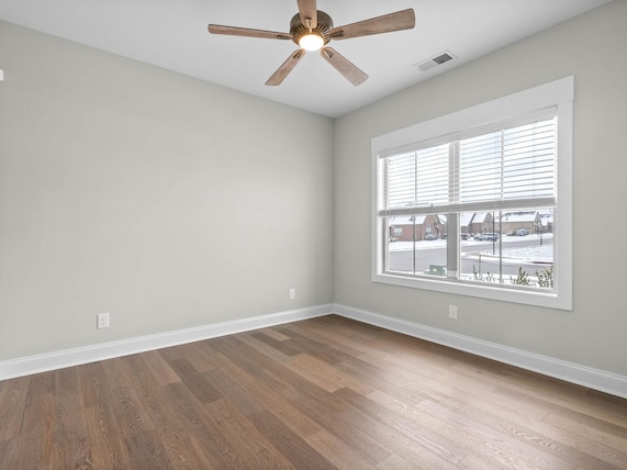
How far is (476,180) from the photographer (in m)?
3.10

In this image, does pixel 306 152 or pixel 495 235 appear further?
pixel 306 152

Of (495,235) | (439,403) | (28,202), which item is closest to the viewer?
(439,403)

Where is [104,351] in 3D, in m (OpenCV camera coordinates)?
(-1.79, 1.01, 2.84)

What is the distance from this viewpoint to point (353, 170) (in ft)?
14.2

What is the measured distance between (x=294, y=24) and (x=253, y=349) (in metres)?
2.64

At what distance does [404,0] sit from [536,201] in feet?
5.91

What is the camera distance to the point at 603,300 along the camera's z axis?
7.63ft

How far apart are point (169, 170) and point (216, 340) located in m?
1.75

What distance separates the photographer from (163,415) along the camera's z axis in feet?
6.55

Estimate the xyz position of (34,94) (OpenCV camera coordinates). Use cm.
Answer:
(-216, -108, 255)

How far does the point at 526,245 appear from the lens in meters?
2.79

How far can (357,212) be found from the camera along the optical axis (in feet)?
14.0

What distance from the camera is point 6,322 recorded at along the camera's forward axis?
8.05 ft

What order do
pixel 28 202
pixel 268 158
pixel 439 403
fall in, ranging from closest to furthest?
pixel 439 403
pixel 28 202
pixel 268 158

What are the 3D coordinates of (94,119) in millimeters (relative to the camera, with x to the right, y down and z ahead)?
(-1859, -984, 2812)

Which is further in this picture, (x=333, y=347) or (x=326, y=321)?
(x=326, y=321)

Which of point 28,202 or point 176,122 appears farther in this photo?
point 176,122

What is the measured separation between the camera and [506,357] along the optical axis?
2.79m

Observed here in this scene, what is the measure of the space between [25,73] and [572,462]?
425 cm

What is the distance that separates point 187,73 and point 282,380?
9.76ft

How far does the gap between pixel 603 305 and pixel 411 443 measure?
1.72m

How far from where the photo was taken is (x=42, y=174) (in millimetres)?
2581
